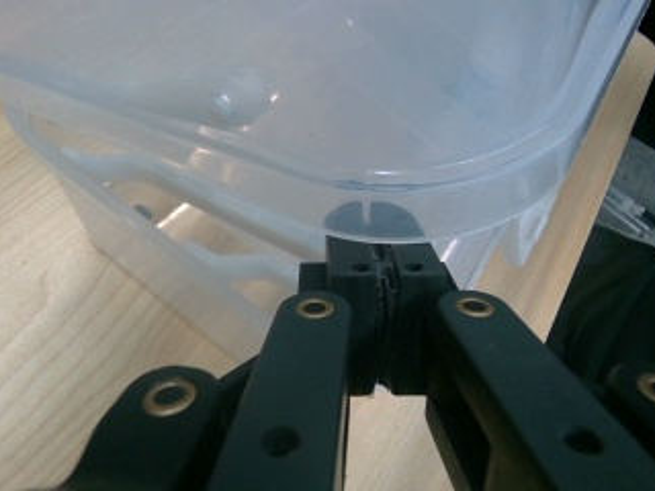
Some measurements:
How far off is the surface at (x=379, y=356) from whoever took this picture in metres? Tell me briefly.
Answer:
Roughly 0.090 m.
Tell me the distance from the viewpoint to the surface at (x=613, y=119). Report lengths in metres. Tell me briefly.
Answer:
Close to 0.408 m.
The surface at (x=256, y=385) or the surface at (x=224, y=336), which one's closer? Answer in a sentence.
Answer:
Pretty sure it's the surface at (x=256, y=385).
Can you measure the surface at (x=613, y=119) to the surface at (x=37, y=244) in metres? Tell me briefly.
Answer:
Just about 0.469 m.
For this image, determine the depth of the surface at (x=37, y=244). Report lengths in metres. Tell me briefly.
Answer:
0.238 m from the camera.
